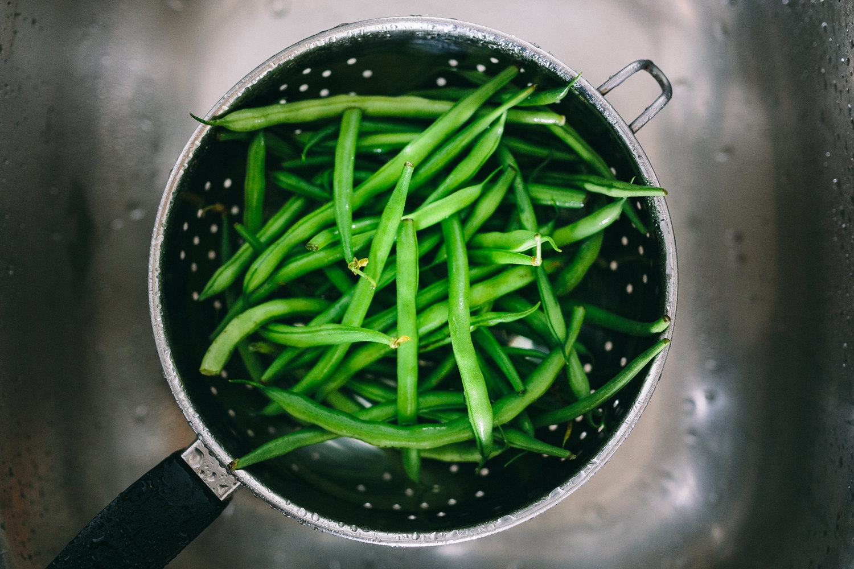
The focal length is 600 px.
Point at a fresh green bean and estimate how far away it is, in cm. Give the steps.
Location: (352, 102)
Edge pixels: (191, 114), (562, 117)
Size in pixels = sqrt((562 - 191)^2 + (117 - 114)^2) = 371 px
Physical size ≈ 16.0 cm
Distance from the camera = focal length * physical size / size in pixels = 600 * 16.0 / 371 = 25.9 cm
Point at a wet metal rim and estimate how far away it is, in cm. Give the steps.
Location: (499, 46)
Edge pixels: (358, 536), (456, 20)
Size in pixels = sqrt((456 - 358)^2 + (536 - 20)^2) = 525 px
Physical size ≈ 20.8 cm
Distance from the camera = focal length * physical size / size in pixels = 600 * 20.8 / 525 = 23.8 cm
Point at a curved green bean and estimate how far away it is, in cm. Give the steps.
Location: (464, 335)
Edge pixels: (448, 218), (484, 454)
Size in pixels = sqrt((484 - 448)^2 + (454 - 218)^2) = 239 px
Physical size ≈ 9.5 cm
Distance from the camera = focal length * physical size / size in pixels = 600 * 9.5 / 239 = 23.8 cm
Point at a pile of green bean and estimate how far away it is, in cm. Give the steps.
Location: (435, 264)
Edge pixels: (216, 271), (667, 319)
Size in pixels = sqrt((667 - 216)^2 + (319 - 271)^2) = 454 px
Physical size ≈ 19.7 cm
Distance from the camera = focal length * physical size / size in pixels = 600 * 19.7 / 454 = 26.0 cm
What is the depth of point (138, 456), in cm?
31.7
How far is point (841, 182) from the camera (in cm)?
31.0
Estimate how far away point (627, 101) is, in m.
0.322
